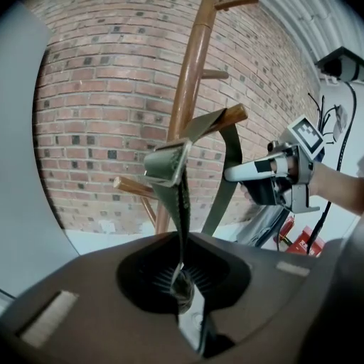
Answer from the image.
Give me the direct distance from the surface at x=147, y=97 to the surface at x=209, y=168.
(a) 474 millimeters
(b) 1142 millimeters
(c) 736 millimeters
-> (a)
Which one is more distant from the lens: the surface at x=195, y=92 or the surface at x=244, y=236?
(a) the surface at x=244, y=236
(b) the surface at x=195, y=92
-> (a)
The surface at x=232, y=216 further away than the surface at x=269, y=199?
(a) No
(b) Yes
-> (b)
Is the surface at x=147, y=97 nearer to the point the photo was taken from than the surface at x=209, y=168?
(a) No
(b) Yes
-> (b)
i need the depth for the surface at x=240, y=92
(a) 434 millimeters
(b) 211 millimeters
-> (a)
